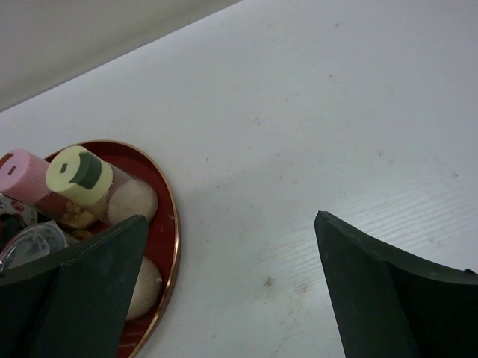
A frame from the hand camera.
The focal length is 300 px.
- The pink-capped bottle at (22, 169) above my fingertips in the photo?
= yes
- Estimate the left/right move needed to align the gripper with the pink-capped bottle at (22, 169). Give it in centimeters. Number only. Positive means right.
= -20.0
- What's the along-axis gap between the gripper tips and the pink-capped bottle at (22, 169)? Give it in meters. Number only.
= 0.106
